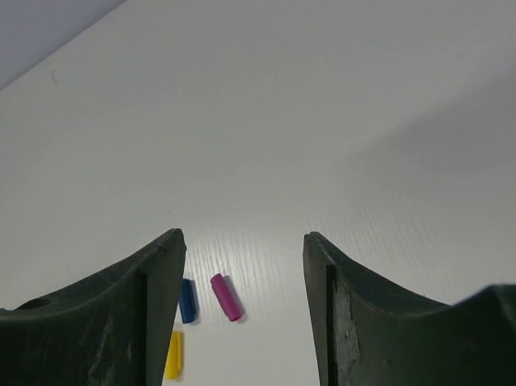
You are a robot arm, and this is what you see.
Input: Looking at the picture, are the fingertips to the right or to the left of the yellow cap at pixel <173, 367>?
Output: right
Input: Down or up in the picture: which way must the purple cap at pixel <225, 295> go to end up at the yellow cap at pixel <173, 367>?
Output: down
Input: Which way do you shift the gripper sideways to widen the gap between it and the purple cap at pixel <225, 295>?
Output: right
